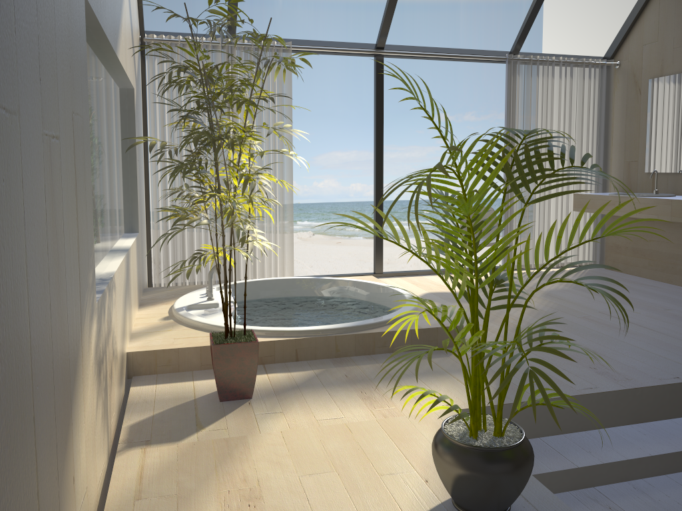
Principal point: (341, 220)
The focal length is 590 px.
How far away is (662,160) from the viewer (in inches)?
212

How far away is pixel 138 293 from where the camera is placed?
3793 mm

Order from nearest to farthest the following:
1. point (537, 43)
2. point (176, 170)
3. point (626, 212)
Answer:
point (176, 170) → point (626, 212) → point (537, 43)

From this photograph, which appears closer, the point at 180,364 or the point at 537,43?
the point at 180,364

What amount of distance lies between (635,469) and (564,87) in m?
4.19

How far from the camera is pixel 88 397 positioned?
1.68m

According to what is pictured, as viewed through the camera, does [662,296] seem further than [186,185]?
Yes

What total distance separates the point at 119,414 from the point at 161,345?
1.75ft

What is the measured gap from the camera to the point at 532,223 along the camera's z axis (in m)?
5.81

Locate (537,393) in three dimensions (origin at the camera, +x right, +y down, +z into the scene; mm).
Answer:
(538, 476, 1617)

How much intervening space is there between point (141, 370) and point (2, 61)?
2.27 meters

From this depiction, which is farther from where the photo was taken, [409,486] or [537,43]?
[537,43]

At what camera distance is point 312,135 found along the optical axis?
15.6 meters

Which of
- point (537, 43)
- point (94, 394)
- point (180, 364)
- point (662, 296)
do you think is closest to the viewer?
point (94, 394)

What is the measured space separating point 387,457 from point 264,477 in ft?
1.43

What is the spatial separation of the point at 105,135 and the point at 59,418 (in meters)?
1.67

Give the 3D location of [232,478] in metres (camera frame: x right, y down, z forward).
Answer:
(-0.36, 0.85, 1.95)

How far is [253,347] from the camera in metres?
2.58

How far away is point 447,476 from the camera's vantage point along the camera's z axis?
1702mm

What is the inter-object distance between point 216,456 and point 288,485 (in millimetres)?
334

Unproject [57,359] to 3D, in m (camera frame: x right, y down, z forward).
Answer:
(-0.62, 0.30, 1.28)

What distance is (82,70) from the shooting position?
1.73 meters

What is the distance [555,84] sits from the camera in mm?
5775
